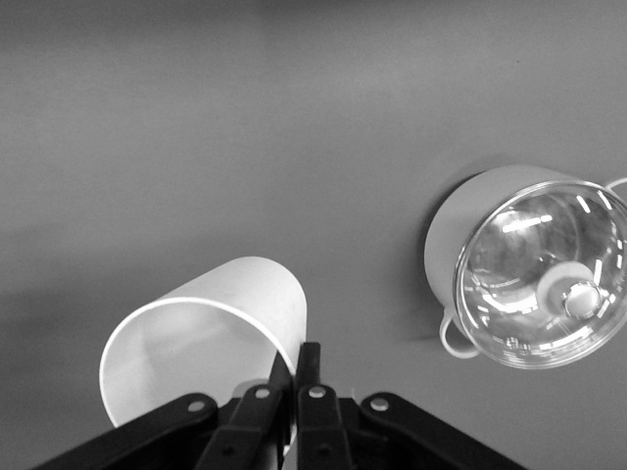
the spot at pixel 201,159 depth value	52.7 centimeters
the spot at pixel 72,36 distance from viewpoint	47.6 centimeters
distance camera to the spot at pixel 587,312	40.6 centimeters
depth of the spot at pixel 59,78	48.8 centimeters
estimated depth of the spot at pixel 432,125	53.0 centimeters
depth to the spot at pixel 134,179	53.1 centimeters
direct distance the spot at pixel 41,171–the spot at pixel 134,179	12.7 centimeters
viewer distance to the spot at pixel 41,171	52.1 centimeters
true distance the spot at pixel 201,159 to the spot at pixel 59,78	20.4 centimeters
